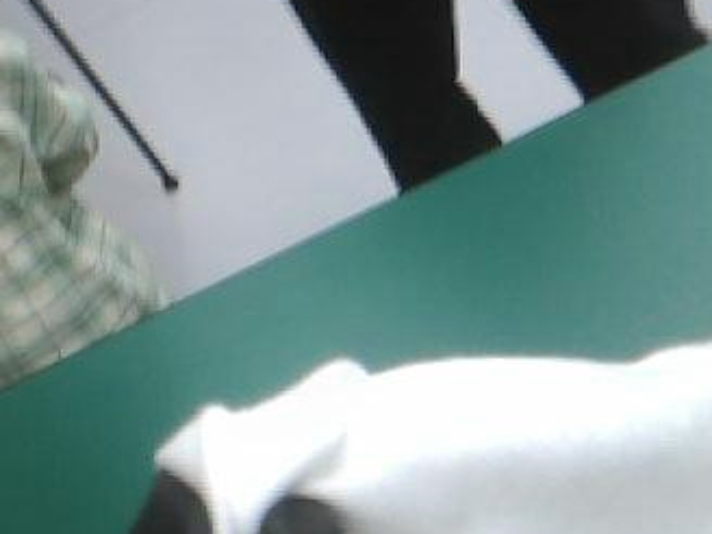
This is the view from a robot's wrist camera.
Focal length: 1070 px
Pixel (172, 96) sits 2065 mm from the camera.
Along the camera's viewing axis, pixel (697, 172) is 677 mm out.
Seen from the camera, pixel (652, 92) lies at a depth of 728 mm.
